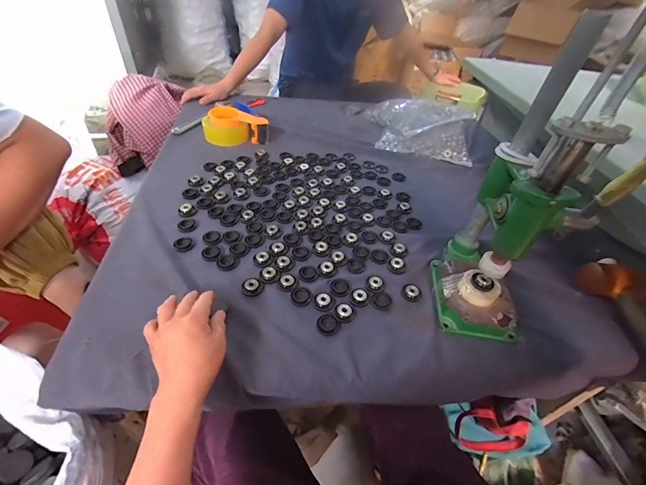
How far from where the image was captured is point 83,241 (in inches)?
37.84

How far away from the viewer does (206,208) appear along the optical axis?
0.63 metres

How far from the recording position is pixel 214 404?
1.313ft

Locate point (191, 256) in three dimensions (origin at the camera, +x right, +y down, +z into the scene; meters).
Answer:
(-0.224, 0.024, 0.535)

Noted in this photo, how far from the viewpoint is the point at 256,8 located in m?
2.14

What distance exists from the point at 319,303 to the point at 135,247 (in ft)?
1.08

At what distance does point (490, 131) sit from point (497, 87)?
23.1 centimetres

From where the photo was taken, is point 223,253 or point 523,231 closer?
point 523,231

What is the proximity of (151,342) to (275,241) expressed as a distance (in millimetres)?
264

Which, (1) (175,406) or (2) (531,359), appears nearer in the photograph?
(1) (175,406)

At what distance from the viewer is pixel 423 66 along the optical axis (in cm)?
140.2

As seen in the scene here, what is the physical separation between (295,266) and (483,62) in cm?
85.0

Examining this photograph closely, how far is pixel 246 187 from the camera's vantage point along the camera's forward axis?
688 millimetres

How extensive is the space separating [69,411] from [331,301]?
0.36m

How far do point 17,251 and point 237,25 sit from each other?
2412 millimetres

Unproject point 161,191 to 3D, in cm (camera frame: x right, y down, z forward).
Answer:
(-34.1, -10.7, 65.8)

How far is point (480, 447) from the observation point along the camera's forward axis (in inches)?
28.19

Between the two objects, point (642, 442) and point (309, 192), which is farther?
point (642, 442)

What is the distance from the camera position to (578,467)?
2.439 feet

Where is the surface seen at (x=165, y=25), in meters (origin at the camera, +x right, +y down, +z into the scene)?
(-1.061, -1.463, 2.108)

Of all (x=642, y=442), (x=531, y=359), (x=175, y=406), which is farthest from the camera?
(x=642, y=442)

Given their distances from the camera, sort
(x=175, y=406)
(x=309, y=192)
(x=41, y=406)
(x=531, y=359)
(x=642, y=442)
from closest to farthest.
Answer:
(x=175, y=406) → (x=41, y=406) → (x=531, y=359) → (x=309, y=192) → (x=642, y=442)

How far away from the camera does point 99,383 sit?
381mm
